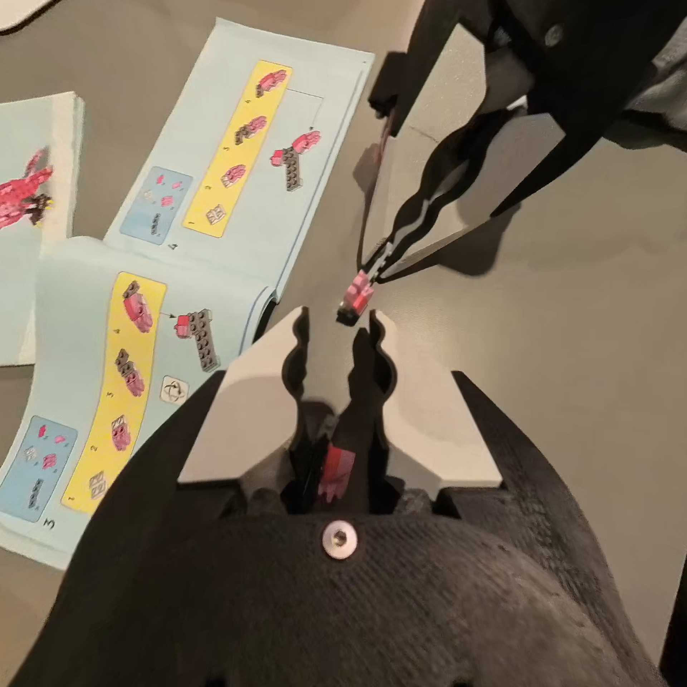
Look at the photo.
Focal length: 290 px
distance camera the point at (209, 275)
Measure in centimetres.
16.8 centimetres.
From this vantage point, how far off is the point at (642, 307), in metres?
0.175 metres.
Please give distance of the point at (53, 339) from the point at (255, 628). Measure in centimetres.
20.5 centimetres.
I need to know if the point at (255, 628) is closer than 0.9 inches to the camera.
No.
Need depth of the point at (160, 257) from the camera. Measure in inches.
7.5 inches.
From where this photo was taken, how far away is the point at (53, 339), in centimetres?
16.7 centimetres.
